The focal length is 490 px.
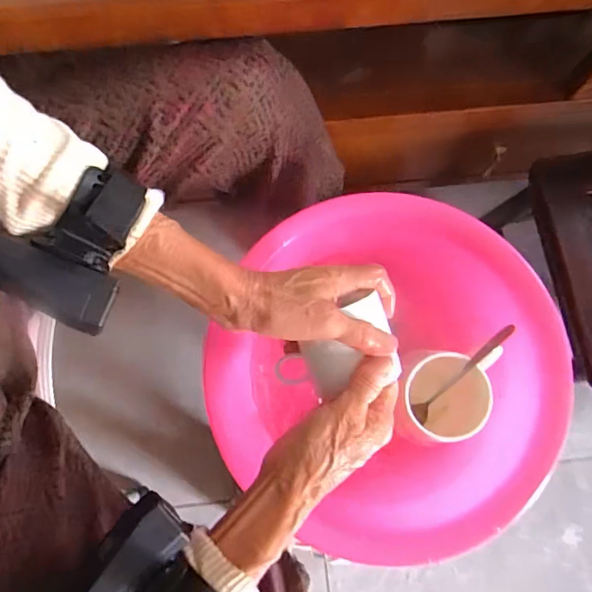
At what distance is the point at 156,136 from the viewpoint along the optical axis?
1.245ft

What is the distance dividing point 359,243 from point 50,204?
0.283 m

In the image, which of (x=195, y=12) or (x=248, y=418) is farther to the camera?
(x=248, y=418)

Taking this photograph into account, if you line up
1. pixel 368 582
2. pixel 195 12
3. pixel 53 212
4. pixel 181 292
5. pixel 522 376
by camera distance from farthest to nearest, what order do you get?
pixel 368 582 → pixel 522 376 → pixel 195 12 → pixel 181 292 → pixel 53 212

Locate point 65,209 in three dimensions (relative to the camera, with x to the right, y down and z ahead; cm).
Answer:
(-12.8, -4.8, 27.0)

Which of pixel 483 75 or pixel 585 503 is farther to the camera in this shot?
pixel 585 503

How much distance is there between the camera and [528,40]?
1.937 feet

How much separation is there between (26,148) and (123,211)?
0.057 meters

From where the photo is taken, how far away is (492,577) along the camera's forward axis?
2.319ft

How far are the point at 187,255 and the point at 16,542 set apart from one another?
230mm

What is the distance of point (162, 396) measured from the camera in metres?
0.773

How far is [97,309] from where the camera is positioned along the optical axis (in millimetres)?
280

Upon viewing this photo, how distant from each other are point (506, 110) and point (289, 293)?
413mm

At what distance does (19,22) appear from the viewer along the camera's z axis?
0.352 m

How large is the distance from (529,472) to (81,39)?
50.0cm

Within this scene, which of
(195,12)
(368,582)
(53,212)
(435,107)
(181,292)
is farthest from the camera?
(368,582)

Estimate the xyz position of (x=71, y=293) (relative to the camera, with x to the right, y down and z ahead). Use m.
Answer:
(-0.127, -0.001, 0.276)

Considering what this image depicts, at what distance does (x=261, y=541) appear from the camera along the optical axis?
0.292m

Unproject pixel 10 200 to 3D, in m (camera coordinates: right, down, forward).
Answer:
(-0.156, -0.052, 0.266)

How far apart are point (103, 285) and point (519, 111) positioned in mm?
524

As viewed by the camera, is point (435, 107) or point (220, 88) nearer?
point (220, 88)

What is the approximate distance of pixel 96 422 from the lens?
0.770 metres

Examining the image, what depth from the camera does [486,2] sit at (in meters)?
0.376
